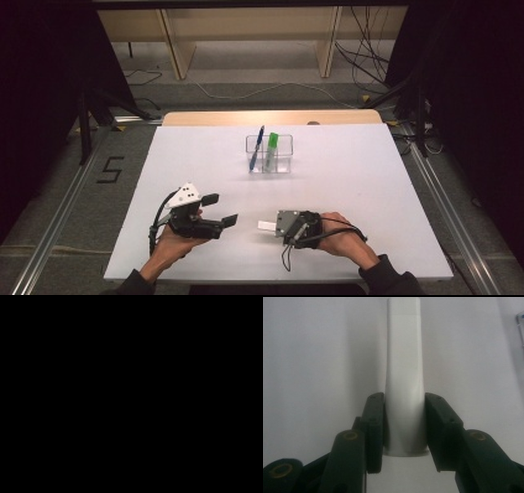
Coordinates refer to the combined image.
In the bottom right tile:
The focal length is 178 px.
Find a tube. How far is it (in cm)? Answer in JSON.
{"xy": [403, 379], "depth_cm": 7.9}
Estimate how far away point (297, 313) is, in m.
0.130
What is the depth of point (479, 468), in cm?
4.8
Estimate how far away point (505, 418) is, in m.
0.190
